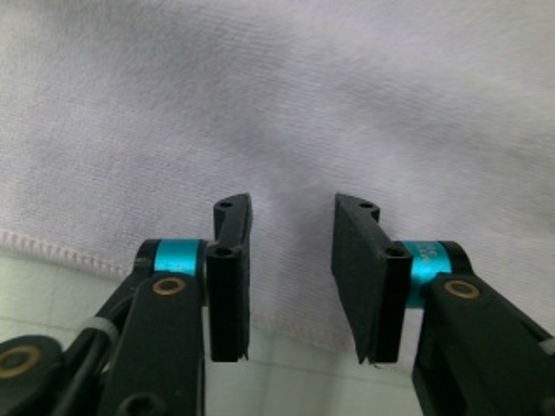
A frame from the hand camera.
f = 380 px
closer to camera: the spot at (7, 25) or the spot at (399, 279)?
The spot at (399, 279) is closest.

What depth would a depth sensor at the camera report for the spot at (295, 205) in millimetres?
About 119 millimetres from the camera.

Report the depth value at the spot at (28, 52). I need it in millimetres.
Approximately 111 millimetres.

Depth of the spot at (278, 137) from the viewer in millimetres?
It's roughly 117 millimetres from the lens.

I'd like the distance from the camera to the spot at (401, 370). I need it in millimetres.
About 123 millimetres.

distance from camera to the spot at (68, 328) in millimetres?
Estimated at 115 millimetres.

